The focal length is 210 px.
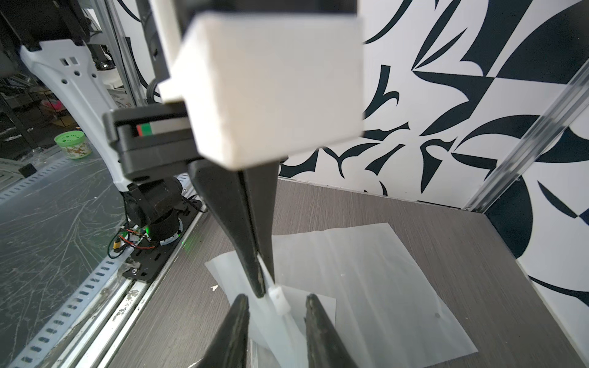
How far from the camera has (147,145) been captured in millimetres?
95

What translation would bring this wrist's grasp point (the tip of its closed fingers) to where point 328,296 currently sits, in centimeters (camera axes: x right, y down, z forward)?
(8.0, 13.6, 27.6)

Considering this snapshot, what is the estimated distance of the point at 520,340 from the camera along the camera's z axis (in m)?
0.339

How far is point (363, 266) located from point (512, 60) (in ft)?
1.577

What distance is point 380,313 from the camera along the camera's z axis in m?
0.355

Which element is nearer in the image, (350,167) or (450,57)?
(450,57)

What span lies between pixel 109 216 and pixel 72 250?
0.285ft

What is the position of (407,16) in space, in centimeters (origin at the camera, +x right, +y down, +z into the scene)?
(24.1, -30.7, 40.1)

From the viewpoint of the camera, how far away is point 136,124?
0.315ft

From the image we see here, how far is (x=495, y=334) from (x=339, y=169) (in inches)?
17.31

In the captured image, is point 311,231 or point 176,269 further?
point 311,231

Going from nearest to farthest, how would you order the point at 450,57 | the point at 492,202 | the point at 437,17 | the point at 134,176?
the point at 134,176 → the point at 437,17 → the point at 450,57 → the point at 492,202

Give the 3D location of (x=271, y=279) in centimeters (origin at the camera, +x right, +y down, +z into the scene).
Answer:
(-0.7, 5.1, 12.1)

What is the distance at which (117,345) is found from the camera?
0.311 m

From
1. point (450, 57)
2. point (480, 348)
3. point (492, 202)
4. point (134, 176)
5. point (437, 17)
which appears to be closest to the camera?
point (134, 176)

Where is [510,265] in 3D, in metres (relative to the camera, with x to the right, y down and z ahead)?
(0.483, 0.158, 0.438)

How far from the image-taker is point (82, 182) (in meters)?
0.542

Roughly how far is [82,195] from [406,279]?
760 millimetres

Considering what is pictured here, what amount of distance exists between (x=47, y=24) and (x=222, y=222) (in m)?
0.358

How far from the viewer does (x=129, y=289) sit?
14.58 inches

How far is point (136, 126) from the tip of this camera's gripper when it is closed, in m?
0.103

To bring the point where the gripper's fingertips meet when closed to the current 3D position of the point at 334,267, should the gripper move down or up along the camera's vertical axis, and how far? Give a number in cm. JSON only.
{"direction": "down", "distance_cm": 10.2}

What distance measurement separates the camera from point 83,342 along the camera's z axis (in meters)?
0.311

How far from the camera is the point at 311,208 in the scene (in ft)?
1.731

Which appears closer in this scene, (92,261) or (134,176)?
(134,176)

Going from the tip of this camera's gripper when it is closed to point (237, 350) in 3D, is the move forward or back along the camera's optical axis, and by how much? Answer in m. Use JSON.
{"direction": "back", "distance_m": 0.025}

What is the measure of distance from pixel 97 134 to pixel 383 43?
0.538 m
